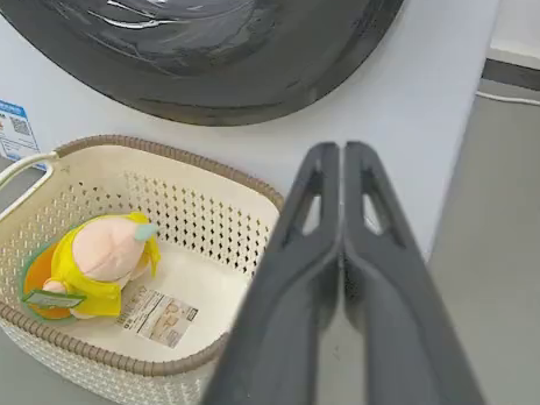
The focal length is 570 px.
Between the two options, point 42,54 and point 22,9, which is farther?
point 42,54

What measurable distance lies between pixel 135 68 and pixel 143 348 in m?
0.304

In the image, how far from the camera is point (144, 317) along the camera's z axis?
26.85 inches

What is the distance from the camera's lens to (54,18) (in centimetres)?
55.7

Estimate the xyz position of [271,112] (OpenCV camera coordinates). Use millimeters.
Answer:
(1, -82, 512)

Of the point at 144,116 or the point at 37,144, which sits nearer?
the point at 144,116

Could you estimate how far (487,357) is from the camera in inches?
25.72

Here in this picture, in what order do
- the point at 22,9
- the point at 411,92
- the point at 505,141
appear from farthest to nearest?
the point at 505,141 > the point at 22,9 > the point at 411,92

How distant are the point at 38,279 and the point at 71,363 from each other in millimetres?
127

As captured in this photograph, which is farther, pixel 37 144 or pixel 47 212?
pixel 37 144

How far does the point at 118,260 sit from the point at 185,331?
131mm

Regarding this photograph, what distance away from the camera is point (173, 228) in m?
0.729

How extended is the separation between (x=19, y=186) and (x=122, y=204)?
23.8 cm

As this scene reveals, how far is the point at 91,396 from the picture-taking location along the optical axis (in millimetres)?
636

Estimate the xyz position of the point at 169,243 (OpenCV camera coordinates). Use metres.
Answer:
(-0.124, 0.048, 0.742)

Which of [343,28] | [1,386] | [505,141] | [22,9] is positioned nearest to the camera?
[343,28]

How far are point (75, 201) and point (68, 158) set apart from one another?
2.32 inches

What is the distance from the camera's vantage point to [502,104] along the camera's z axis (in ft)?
3.250

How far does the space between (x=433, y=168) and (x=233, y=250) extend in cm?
27.6

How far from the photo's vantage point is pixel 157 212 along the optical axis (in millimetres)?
728

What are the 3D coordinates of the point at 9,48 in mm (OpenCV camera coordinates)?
(-299, -179, 672)

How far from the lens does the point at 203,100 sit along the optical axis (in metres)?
0.539

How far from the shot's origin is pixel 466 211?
31.97 inches
